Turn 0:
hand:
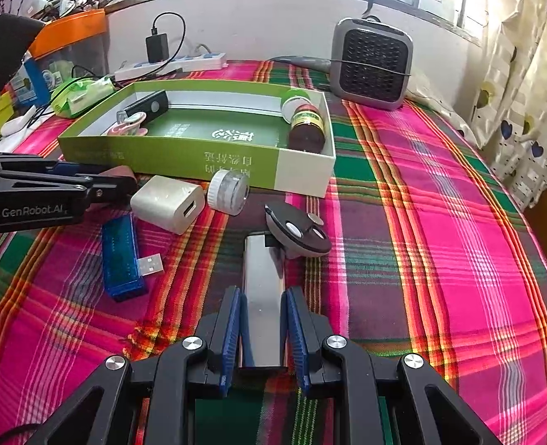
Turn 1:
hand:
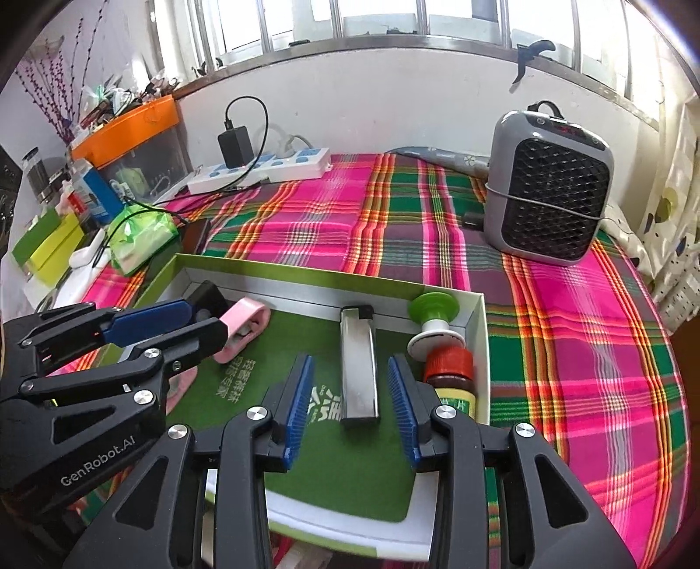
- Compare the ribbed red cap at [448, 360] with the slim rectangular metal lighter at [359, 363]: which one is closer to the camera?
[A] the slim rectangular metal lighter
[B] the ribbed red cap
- B
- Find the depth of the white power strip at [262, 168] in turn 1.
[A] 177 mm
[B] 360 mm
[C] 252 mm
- B
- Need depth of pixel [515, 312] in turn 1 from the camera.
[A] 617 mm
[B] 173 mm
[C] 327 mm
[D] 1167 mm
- B
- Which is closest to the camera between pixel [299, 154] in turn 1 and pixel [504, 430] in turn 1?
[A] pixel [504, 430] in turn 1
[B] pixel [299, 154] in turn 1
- A
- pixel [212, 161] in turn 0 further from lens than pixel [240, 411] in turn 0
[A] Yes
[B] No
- A
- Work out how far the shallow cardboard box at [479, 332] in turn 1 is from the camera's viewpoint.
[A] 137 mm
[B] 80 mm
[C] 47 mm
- A
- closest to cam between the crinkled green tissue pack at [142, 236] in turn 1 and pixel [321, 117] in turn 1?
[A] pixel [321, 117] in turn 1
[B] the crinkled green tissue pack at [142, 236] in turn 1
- B
